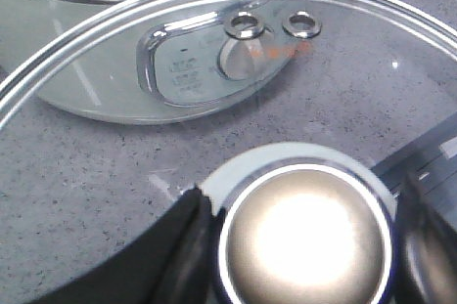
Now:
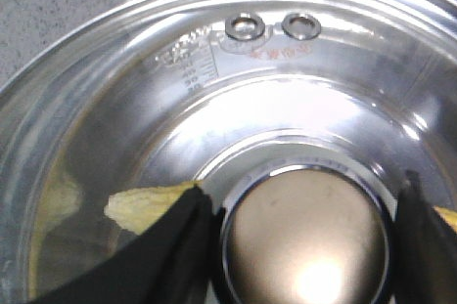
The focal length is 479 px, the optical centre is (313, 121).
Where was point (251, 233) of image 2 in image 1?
moved
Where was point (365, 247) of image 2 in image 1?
moved
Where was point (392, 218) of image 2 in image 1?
on the gripper
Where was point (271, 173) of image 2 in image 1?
moved
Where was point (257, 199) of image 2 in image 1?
moved
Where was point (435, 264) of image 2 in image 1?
on the gripper
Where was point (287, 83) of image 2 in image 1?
out of view
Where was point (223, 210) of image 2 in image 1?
on the gripper
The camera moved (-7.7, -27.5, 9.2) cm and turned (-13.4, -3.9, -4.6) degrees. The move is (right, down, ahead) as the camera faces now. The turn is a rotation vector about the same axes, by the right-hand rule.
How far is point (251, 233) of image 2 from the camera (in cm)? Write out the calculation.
In image 1: it moved, so can't triangulate
Depth by eye ≈ 10.8 cm
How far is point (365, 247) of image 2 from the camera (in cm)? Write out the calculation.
In image 1: it moved, so can't triangulate
Depth by eye ≈ 10.8 cm
